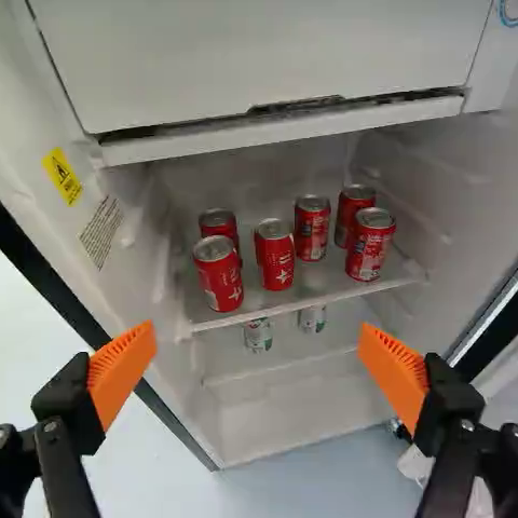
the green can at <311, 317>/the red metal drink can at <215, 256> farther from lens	The green can
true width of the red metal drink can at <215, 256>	5.4 centimetres
